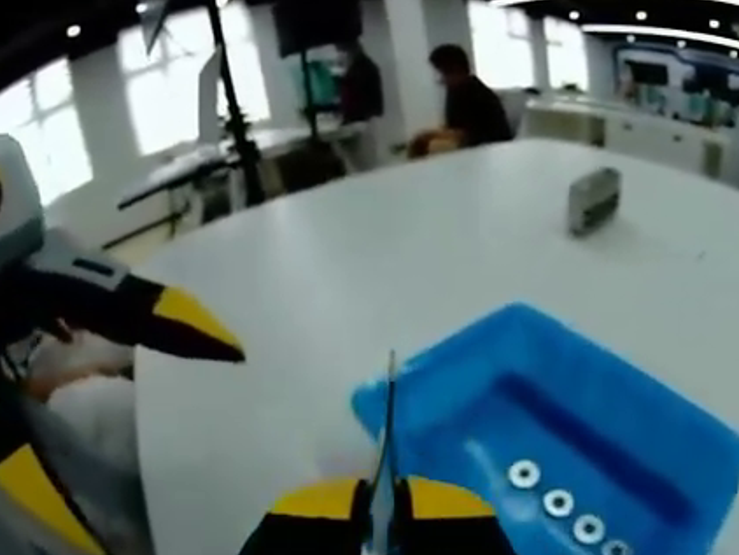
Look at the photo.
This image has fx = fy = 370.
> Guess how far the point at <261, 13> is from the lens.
326.5 cm
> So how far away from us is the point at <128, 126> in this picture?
319.6 cm
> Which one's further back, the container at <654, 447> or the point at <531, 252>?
the point at <531, 252>
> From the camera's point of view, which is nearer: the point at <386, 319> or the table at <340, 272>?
the point at <386, 319>
